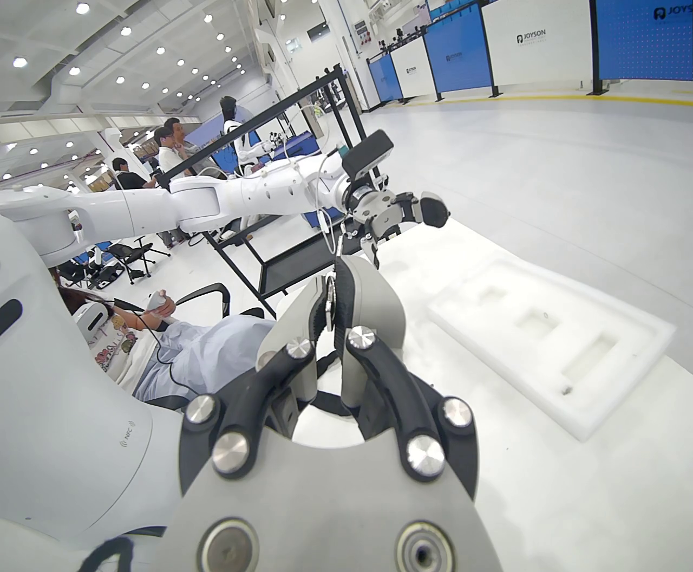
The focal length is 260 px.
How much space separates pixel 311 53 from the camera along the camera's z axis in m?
5.39

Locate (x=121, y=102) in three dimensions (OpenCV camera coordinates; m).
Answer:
(-4.755, -3.556, 5.236)

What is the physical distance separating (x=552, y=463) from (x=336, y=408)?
0.33m

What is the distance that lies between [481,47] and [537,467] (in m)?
4.17

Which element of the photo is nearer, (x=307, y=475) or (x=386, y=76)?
(x=307, y=475)

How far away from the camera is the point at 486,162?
210.6 centimetres

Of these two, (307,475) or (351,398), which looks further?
(351,398)

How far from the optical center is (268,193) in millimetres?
509

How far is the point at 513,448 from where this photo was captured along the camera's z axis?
0.33 m

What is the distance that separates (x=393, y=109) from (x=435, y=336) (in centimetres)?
586.9

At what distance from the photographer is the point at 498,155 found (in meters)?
2.11

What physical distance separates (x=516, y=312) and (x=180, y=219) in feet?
2.21

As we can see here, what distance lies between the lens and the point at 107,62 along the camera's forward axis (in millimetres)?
4104

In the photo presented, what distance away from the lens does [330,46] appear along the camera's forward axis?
17.501 feet

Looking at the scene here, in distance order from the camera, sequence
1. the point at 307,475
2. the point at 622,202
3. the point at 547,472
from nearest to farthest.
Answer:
the point at 307,475, the point at 547,472, the point at 622,202

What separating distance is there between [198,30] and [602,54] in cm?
625.4

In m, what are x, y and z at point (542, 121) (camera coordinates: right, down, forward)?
(1.831, -1.340, 2.245)

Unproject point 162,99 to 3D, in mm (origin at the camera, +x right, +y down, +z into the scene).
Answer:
(-4006, -3760, 5535)

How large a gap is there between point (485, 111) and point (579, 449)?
373.1 cm

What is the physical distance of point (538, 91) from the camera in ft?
8.96

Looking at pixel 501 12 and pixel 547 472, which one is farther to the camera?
pixel 501 12

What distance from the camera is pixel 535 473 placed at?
0.30m

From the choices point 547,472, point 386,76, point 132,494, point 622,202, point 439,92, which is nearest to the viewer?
point 547,472
